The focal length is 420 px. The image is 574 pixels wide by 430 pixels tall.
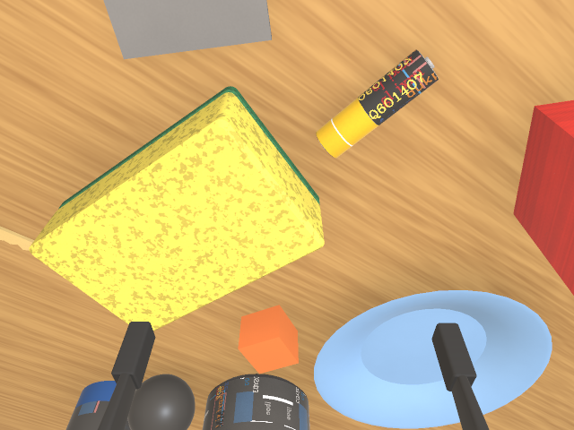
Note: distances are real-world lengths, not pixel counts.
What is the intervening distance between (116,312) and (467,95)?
0.18 m

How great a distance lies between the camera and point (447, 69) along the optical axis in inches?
6.60

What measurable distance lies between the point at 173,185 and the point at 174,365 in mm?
173

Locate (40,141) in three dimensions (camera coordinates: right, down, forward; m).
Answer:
(-0.109, -0.033, 0.186)

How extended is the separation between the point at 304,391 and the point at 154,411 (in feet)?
0.34

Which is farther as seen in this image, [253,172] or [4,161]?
[4,161]

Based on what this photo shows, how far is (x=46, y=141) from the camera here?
18.6 centimetres

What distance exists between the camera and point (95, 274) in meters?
0.18

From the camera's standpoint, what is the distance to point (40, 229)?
0.21 metres

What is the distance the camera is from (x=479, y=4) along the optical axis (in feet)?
0.50

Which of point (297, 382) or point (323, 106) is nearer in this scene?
point (323, 106)

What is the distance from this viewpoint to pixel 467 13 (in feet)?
0.51

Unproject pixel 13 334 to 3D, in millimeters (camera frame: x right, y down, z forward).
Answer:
(-172, 75, 265)

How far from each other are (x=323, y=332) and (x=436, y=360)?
0.259ft

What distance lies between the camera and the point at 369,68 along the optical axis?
6.59 inches

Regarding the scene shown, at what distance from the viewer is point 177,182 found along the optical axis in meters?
0.16

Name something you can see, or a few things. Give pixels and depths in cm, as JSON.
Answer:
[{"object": "ball", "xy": [162, 404], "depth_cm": 26.0}, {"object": "battery", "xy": [378, 104], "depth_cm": 16.2}, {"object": "sponge", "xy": [186, 218], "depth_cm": 16.6}, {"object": "block", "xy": [268, 339], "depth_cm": 23.2}, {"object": "key", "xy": [15, 238], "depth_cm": 21.5}, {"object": "plate", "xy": [404, 365], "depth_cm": 27.9}]

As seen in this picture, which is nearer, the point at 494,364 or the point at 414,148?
the point at 414,148
